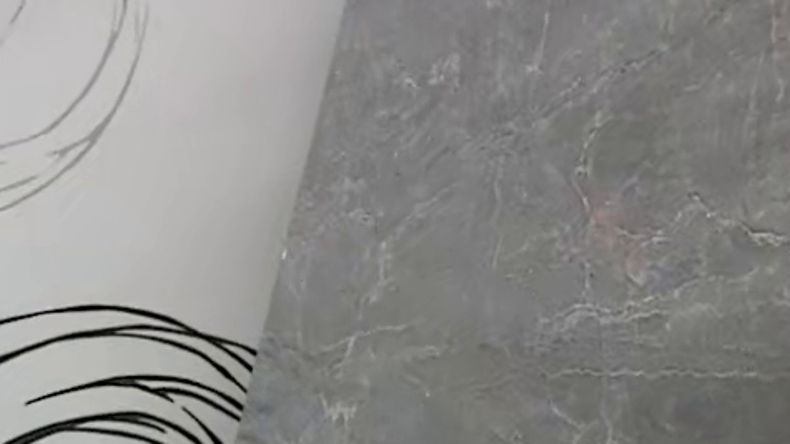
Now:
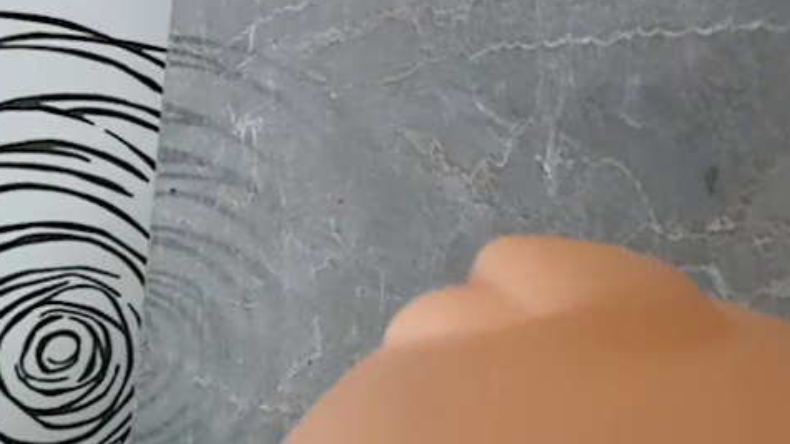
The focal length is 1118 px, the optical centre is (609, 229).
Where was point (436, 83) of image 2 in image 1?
[519, 394]
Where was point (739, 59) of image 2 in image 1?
[742, 394]
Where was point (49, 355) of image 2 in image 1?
out of view
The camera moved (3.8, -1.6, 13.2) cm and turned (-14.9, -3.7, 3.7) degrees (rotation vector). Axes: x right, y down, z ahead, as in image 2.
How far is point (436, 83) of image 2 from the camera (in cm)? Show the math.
Match in image 1: (519, 394)
Lens distortion: small, but non-square pixels can throw off triangulation
Estimated depth ≈ 28.6 cm
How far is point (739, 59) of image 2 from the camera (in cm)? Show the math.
Match in image 1: (742, 394)
Lens distortion: small, but non-square pixels can throw off triangulation
Estimated depth ≈ 19.7 cm
